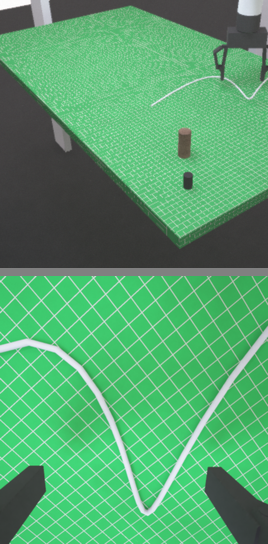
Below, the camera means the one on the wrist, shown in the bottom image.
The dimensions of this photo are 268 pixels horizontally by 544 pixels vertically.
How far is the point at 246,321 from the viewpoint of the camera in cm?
11.8

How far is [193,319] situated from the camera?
11.7 centimetres

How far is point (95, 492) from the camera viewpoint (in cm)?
14.5

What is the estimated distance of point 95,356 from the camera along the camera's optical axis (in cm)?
12.0

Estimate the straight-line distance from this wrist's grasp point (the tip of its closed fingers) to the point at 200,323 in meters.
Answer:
0.118

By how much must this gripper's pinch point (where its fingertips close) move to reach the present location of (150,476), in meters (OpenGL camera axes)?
(0.019, -0.014, -0.039)

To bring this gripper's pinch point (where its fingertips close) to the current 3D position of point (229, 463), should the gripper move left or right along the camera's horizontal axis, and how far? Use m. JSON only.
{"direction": "right", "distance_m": 0.087}

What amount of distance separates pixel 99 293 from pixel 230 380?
111 millimetres

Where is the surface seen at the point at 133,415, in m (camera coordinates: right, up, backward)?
(-0.001, -0.004, -0.131)

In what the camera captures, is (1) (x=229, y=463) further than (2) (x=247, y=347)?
Yes

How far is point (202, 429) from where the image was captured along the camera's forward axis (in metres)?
0.135

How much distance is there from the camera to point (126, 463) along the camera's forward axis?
0.134m

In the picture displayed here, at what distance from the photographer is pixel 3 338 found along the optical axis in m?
0.115

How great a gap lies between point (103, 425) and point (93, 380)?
3.6 cm

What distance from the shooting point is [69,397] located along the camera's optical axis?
0.413ft

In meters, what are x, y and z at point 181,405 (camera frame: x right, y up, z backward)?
(0.037, 0.004, -0.130)

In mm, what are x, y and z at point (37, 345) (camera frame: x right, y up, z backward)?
(-66, 44, -113)

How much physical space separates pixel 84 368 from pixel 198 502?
152mm

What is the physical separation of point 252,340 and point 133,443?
0.388 feet

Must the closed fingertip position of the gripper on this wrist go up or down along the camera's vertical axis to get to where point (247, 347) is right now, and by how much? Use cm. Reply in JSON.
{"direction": "up", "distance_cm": 9.0}

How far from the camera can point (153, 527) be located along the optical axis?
6.09 inches

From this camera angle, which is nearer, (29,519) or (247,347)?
(247,347)

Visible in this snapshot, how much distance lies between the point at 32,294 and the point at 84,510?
0.566ft
